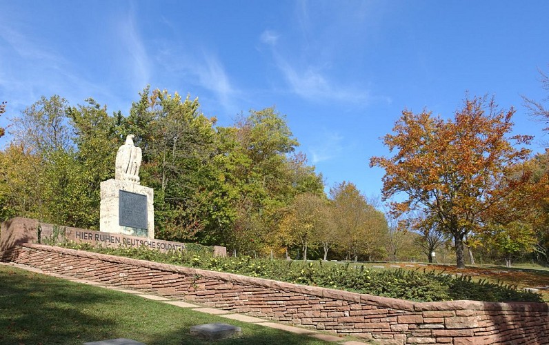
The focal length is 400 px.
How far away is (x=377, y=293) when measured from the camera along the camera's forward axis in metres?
7.79

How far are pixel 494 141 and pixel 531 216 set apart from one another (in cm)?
398

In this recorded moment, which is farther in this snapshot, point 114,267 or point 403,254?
point 403,254

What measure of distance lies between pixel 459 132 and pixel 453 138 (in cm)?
73

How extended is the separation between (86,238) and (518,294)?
40.7 feet

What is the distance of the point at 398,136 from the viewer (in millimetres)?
22188

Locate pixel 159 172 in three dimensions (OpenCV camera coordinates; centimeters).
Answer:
(-730, -2, 2569)

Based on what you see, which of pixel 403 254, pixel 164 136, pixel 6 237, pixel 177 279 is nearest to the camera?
pixel 177 279

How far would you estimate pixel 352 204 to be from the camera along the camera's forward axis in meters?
43.4

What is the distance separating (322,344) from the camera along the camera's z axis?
20.8 feet

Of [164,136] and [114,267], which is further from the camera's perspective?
[164,136]

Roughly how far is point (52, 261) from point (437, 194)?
56.7 feet

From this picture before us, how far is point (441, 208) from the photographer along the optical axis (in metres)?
21.0

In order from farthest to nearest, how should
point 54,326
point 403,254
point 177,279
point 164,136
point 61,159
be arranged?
1. point 403,254
2. point 164,136
3. point 61,159
4. point 177,279
5. point 54,326

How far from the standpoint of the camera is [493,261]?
53031 millimetres

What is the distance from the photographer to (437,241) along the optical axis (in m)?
43.6

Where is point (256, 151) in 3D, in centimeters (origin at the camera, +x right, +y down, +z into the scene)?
(-163, -188, 3603)

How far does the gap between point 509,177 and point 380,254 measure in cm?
2657

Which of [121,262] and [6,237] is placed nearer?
[121,262]

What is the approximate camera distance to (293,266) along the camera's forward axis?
9711mm

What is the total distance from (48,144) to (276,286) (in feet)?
91.3

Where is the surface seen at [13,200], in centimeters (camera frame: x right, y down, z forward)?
(-1645, 176, 2545)

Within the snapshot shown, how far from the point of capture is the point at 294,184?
140 feet
